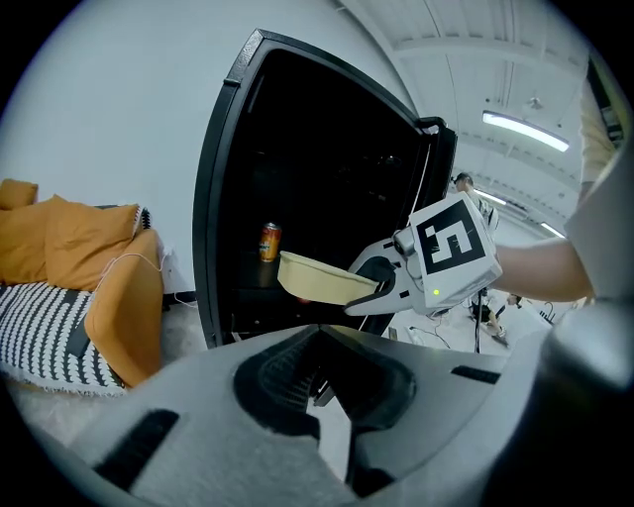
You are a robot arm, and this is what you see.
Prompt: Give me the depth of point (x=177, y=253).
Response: 26.6 inches

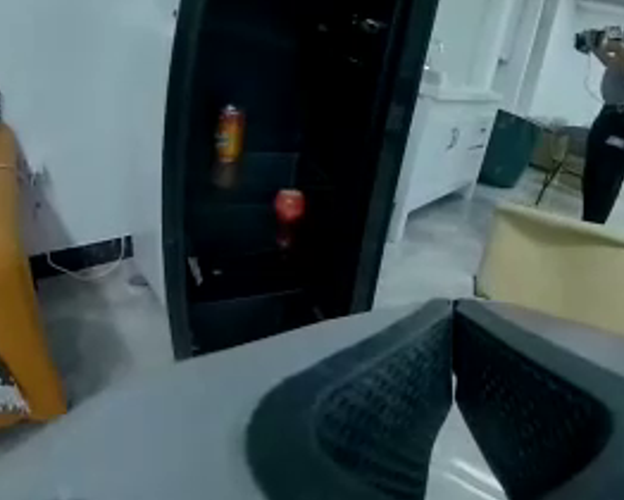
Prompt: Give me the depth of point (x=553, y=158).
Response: 95.7 inches

